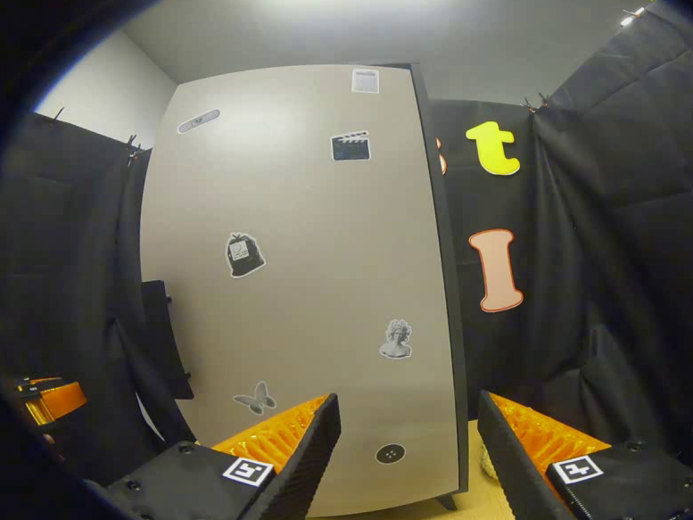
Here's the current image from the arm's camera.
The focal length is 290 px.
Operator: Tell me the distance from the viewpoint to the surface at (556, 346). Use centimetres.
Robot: 75.7 cm.
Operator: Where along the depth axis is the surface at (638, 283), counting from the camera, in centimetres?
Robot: 46.8 cm.
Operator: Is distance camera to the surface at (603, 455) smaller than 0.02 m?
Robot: No.
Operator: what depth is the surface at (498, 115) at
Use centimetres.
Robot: 96.4 cm.
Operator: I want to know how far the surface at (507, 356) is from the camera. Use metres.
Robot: 0.807 m.
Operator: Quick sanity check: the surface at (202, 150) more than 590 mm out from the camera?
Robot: No.
